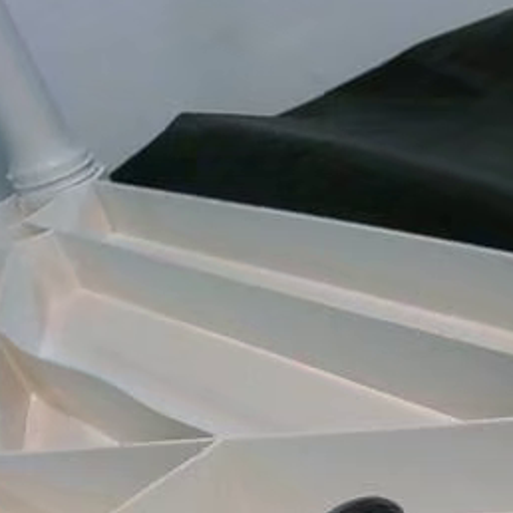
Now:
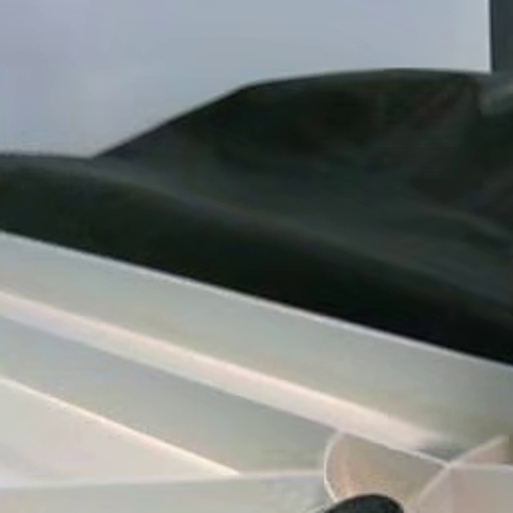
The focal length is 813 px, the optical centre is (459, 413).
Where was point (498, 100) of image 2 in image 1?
out of view
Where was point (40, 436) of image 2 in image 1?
[270, 386]
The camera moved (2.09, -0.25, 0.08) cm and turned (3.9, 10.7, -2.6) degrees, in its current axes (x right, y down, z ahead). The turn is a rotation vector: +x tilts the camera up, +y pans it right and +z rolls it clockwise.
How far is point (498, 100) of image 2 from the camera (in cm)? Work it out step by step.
Match in image 1: out of view, so can't triangulate
Estimated depth ~ 53.6 cm
